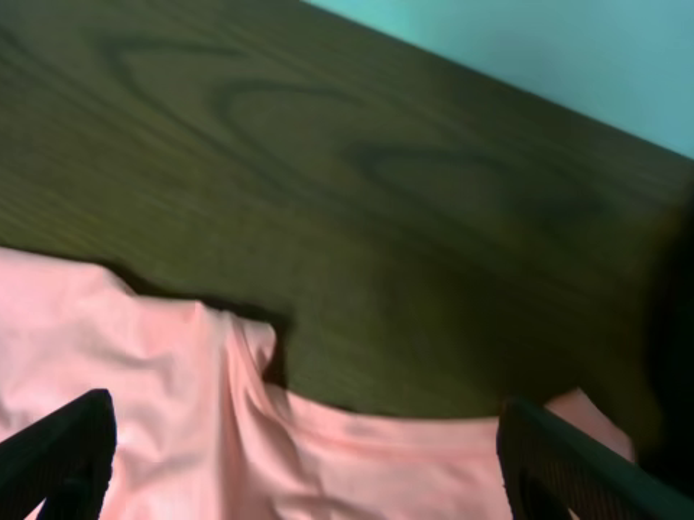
Q: What's the range from the camera to the point at column 583, row 389? In mm, please. Just the number.
A: 299
Q: What's the range from the camera to the point at column 258, row 127? In mm, please. Just the number.
A: 320
Q: What's the range from the camera to the point at column 314, row 106? In mm, please. Just the number.
A: 331
Q: What's the range from the camera to the point at column 304, row 477? In mm, please. Just the number.
A: 261
Q: What's the range from the camera to the point at column 86, row 46? In mm, please. Just the number.
A: 320
